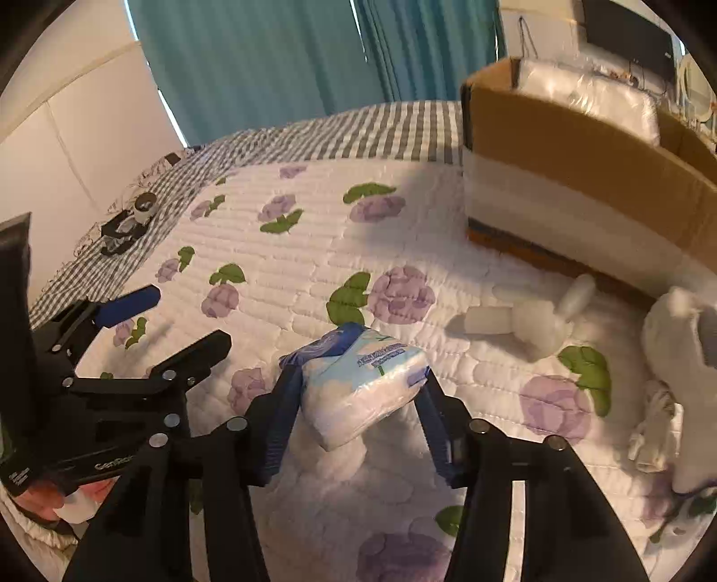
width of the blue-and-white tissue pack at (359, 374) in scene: 0.05 metres
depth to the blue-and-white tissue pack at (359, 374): 0.10 metres
